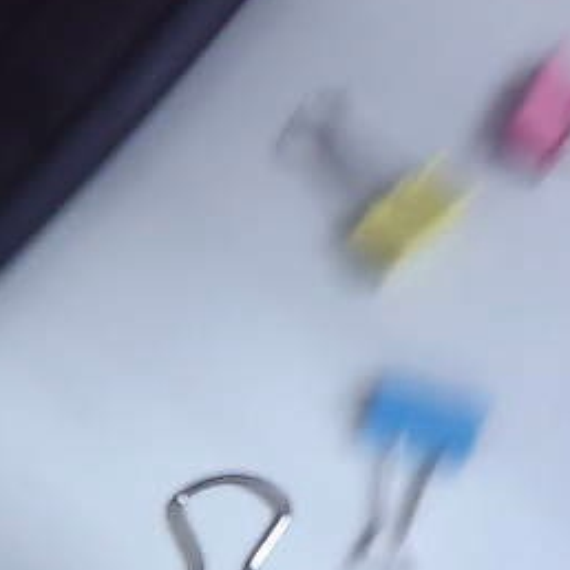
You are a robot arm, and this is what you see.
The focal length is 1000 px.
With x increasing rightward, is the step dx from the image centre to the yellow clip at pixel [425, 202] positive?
yes
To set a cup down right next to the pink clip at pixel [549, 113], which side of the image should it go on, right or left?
right
